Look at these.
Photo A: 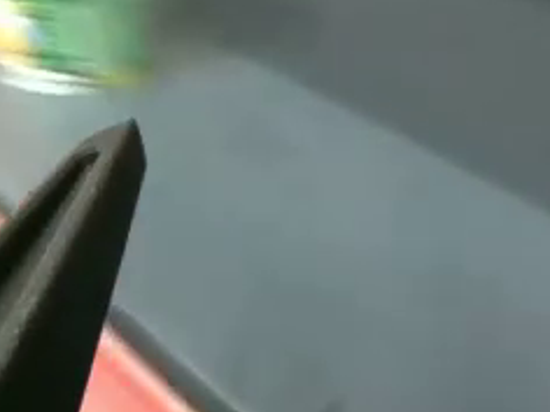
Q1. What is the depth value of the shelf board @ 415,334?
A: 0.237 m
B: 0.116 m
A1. A: 0.237 m

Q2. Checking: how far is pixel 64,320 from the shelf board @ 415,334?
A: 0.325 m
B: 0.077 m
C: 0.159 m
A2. C: 0.159 m

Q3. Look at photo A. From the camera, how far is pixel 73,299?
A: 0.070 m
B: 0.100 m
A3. B: 0.100 m

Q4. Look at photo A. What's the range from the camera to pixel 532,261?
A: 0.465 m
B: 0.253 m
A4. B: 0.253 m

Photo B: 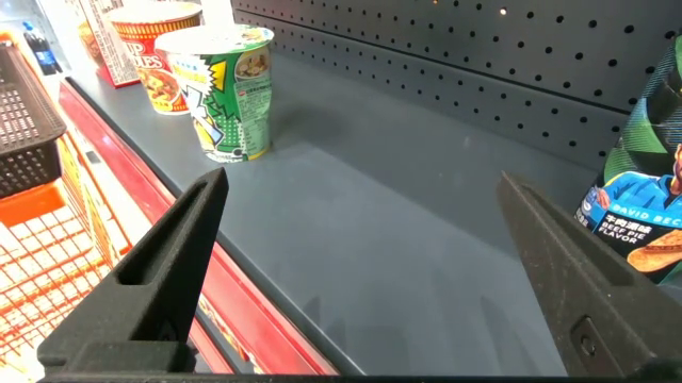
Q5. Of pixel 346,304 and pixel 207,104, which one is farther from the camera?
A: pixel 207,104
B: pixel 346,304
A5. A: pixel 207,104

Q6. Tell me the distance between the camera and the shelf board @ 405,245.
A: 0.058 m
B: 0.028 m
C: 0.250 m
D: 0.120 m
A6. C: 0.250 m

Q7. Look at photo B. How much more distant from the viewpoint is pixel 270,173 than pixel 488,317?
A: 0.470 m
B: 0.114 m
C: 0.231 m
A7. B: 0.114 m

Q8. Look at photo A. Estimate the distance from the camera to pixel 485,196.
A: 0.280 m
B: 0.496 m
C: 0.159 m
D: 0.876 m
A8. A: 0.280 m

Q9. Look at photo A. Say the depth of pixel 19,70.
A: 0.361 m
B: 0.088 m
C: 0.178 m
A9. A: 0.361 m

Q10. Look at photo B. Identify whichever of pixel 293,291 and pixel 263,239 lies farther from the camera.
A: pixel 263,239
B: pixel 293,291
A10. A: pixel 263,239

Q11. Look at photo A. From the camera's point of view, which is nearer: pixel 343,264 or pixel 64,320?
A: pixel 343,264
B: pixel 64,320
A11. B: pixel 64,320

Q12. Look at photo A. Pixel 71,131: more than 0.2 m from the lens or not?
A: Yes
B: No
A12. A: Yes

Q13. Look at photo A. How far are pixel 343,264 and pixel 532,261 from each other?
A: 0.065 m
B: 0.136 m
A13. A: 0.065 m

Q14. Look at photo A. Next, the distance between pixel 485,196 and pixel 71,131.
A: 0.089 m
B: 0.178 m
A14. B: 0.178 m

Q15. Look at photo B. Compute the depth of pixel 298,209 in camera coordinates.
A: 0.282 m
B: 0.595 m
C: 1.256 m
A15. A: 0.282 m

